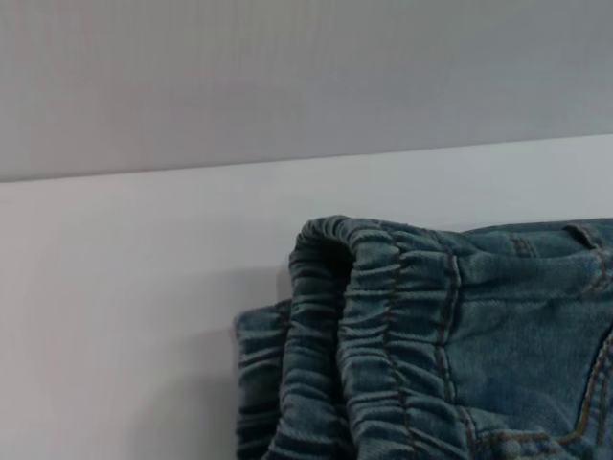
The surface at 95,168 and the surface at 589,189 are twenty-nine centimetres apart.
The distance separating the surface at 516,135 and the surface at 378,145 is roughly nine centimetres.
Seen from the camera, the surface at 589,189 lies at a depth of thirty-five centimetres.
